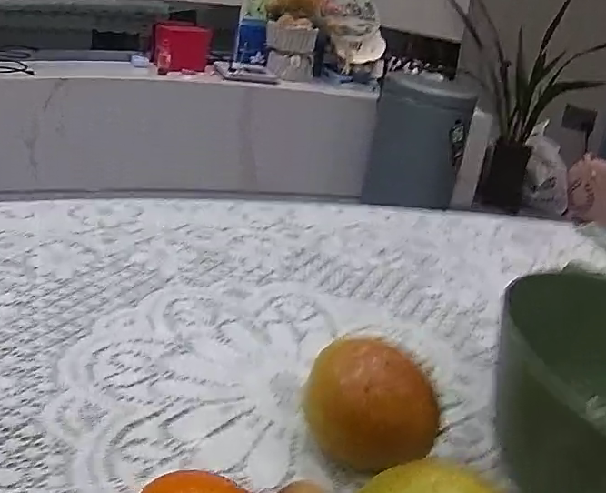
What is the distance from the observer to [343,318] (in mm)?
453

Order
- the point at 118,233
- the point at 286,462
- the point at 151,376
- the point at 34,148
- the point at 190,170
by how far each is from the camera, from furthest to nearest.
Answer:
1. the point at 190,170
2. the point at 34,148
3. the point at 118,233
4. the point at 151,376
5. the point at 286,462

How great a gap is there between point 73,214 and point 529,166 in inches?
76.99

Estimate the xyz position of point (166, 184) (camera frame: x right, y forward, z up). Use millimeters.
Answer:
(-356, 1781, 171)

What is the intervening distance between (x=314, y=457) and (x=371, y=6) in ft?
6.214

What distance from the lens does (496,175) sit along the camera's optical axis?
2.177 metres

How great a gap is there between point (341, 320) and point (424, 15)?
6.184 feet

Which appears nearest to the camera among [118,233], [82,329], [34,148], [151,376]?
[151,376]

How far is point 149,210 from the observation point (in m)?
0.567

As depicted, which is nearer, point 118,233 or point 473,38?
point 118,233

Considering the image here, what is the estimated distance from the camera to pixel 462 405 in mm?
383

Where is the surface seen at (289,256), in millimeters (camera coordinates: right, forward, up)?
(-10, 525, -8)

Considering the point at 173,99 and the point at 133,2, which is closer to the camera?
the point at 173,99

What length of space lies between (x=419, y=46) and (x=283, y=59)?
1.692 feet

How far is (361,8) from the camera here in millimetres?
1987

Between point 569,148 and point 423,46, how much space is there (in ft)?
2.470

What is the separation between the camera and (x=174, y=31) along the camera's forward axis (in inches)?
69.27

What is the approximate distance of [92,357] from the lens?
360 millimetres

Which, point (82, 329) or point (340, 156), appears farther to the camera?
point (340, 156)

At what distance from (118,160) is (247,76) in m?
0.412

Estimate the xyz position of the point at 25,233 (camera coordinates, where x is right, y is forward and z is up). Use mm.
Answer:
(-211, 492, 15)

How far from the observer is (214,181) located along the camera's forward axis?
182.5 cm

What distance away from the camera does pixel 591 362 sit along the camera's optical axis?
399mm
